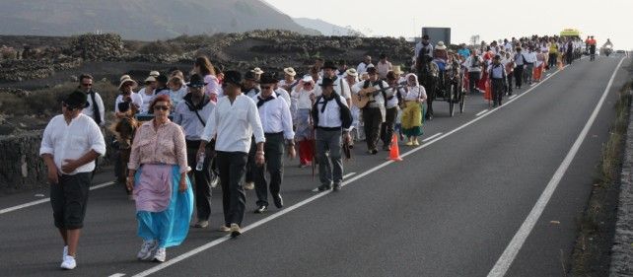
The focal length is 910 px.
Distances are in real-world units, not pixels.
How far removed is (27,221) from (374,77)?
372 inches

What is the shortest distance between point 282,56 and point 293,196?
54.1 meters

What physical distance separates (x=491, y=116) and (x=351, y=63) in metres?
27.4

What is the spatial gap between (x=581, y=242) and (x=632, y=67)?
47.9 metres

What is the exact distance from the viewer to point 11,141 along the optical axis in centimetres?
1470

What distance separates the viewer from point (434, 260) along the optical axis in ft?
32.1

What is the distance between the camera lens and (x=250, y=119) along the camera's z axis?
11102mm

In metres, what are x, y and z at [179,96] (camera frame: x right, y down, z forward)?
(-2.19, -0.68, 14.62)

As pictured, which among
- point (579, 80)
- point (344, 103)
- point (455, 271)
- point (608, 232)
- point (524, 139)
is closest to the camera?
point (455, 271)

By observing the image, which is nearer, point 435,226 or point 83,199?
point 83,199

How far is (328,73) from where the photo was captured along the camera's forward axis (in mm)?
15914

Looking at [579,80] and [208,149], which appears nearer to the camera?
[208,149]

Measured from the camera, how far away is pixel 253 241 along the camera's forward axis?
10727 millimetres

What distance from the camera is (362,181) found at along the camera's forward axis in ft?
51.1

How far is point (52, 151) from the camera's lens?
30.9 ft

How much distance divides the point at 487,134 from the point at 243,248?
1425 centimetres

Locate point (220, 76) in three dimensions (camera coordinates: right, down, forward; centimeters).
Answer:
(-175, -113, 1659)

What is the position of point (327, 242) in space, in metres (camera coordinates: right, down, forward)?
(0.13, 1.22, 10.69)

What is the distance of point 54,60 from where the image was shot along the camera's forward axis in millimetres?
57250

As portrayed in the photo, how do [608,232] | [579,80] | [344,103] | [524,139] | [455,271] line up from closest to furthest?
[455,271], [608,232], [344,103], [524,139], [579,80]

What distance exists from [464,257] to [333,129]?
5.26 m

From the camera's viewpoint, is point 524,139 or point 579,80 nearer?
point 524,139

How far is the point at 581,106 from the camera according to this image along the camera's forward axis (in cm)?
3153
